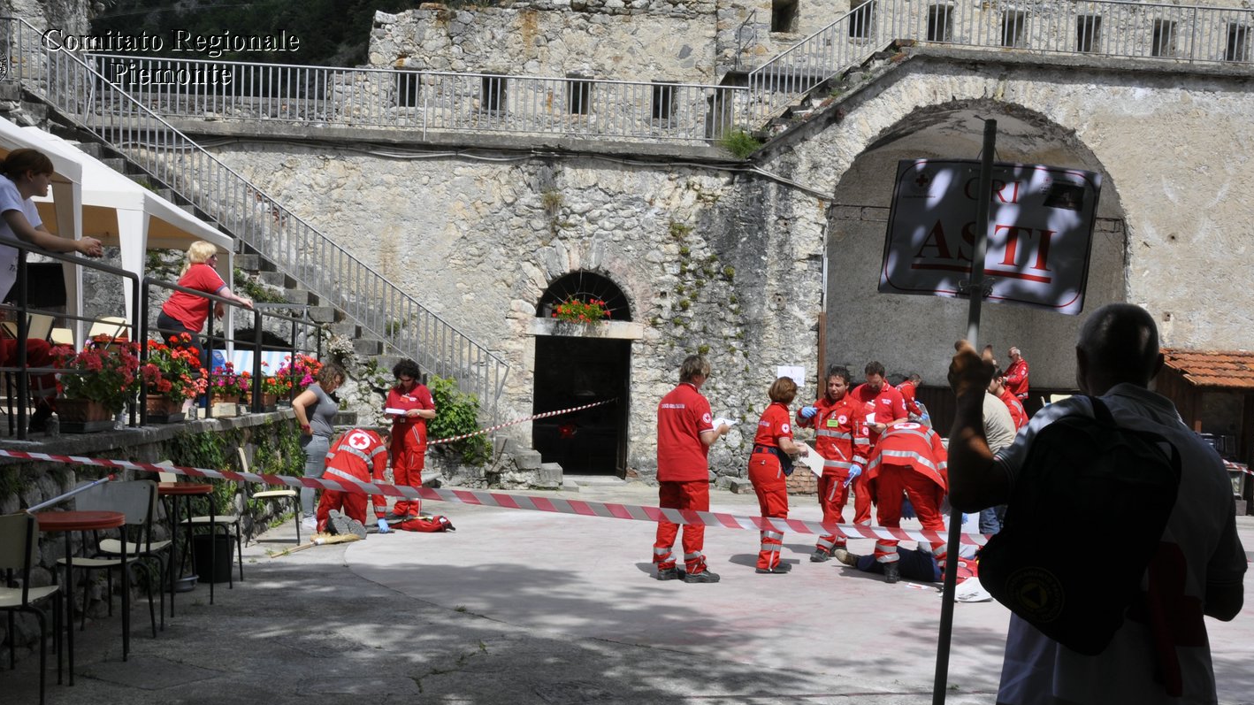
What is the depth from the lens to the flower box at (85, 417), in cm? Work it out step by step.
Edge pixels: (57, 415), (112, 415)
Actual size across the view ≈ 33.2 cm
Apparent size = 112 - 57 = 55 px
Focal length ≈ 1210 px
Depth = focal length · actual size / apparent size = 1210 · 33.2 / 55 = 730.4 cm
